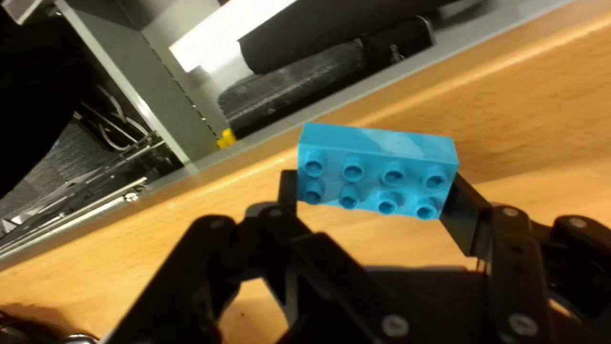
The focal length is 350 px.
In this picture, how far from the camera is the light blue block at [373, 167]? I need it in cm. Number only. 14
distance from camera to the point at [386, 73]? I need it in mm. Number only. 223
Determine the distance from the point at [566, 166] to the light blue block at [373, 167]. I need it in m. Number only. 0.10
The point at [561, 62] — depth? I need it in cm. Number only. 14
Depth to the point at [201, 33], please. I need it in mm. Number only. 303
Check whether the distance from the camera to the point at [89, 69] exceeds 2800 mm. No.
